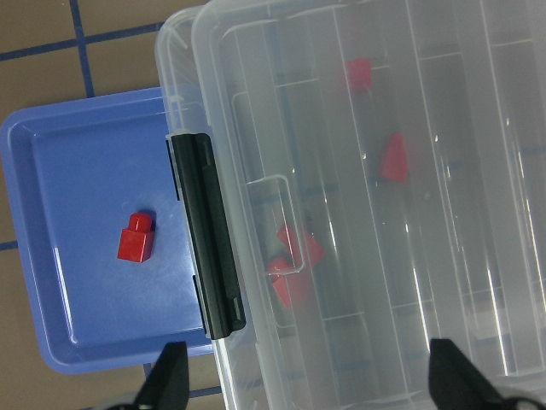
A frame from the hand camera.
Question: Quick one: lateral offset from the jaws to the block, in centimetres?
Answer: 18.2 centimetres left

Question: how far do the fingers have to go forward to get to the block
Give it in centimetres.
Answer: approx. 32.2 centimetres

